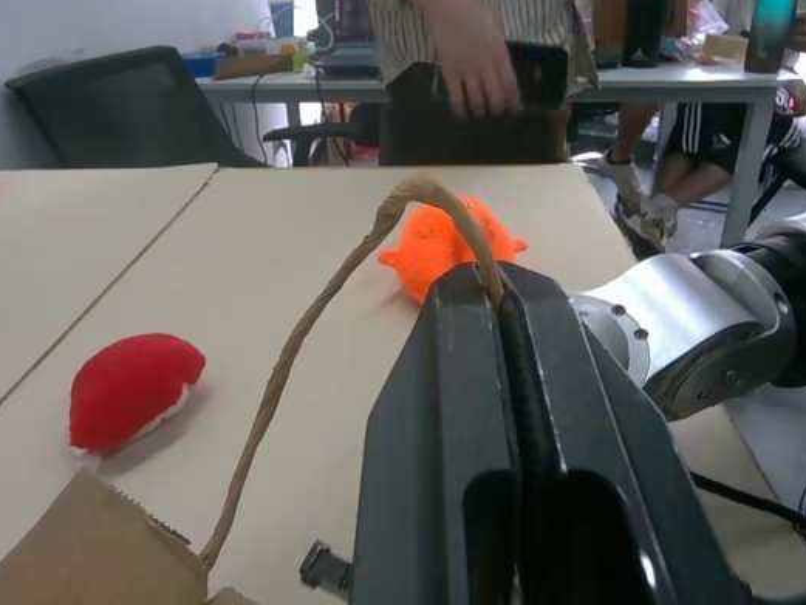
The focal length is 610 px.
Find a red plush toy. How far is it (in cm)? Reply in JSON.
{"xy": [130, 387], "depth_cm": 32.8}
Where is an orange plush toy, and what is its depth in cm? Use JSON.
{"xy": [433, 248], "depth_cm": 44.2}
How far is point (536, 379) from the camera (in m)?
0.07
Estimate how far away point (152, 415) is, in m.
0.33
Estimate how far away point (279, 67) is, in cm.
126.9
